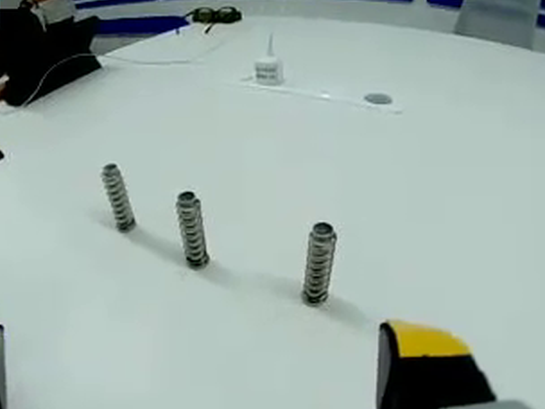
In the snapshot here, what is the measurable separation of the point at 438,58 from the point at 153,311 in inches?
27.87

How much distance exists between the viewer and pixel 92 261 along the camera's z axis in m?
0.262

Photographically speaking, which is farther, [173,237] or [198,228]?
[173,237]

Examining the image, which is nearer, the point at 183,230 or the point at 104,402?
the point at 104,402

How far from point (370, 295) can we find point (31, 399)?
0.216 meters

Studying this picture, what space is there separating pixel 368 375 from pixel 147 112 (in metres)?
0.443

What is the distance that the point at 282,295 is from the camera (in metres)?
0.241

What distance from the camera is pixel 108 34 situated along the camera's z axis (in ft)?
10.471

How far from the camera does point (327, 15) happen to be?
2136 mm

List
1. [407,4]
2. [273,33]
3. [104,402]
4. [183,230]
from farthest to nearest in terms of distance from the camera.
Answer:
[407,4] > [273,33] > [183,230] > [104,402]

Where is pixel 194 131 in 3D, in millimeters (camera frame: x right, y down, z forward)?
(-93, -87, 440)

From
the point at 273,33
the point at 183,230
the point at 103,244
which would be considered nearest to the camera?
the point at 183,230

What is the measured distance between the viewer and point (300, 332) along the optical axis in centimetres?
21.8

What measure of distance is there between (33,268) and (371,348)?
0.817 feet

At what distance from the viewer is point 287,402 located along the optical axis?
180mm

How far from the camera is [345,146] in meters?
0.398

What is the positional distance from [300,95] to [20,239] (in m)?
0.401

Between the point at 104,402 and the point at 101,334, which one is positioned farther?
the point at 101,334

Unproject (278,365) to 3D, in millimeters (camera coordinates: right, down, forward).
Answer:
(7, 90, 199)

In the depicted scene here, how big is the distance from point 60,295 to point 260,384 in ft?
0.501

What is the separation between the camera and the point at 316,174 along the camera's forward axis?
354 millimetres

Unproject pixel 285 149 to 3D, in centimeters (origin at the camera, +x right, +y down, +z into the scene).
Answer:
(1.5, -5.7, 39.4)

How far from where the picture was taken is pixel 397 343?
3.94 inches
